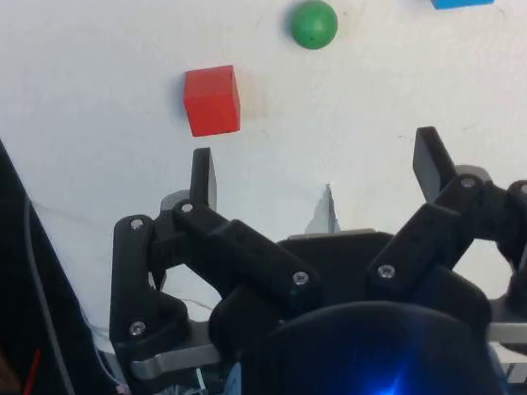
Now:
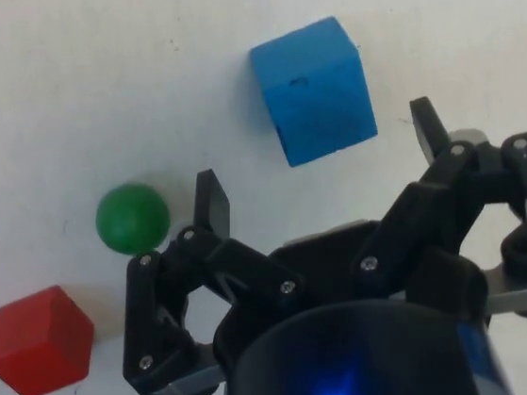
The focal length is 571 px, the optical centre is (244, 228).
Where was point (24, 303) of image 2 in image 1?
[209, 71]
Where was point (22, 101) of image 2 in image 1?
out of view
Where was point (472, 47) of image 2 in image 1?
out of view
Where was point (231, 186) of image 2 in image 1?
[376, 23]
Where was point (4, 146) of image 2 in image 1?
out of view
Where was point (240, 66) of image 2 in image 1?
out of view
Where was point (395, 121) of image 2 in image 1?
[495, 7]
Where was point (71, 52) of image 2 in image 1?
out of view
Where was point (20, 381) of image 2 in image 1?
[199, 120]
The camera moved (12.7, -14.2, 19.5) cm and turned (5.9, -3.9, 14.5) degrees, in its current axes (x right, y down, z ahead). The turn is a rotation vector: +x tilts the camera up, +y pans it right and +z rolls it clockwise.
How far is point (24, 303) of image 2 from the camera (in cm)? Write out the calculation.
Match in image 1: (209, 71)
Lens distortion: small
With the camera's turn undone = (209, 71) rotated by (-5.9, 3.9, -14.5) degrees = (218, 141)
Shift in x = 218 - 24 = 194 px
Pixels from centre = 218 - 244 = -26 px
Depth = (focal length * move right - pixels from centre * move ahead) / shift = (571 * 12.7 - (-26) * 19.5) / 194 = (7251.7 - (-507)) / 194 = 7758.7 / 194 = 40.0 cm
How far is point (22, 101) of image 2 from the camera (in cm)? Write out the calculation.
Match in image 1: out of view, so can't triangulate
Depth by eye ≈ 31.8 cm
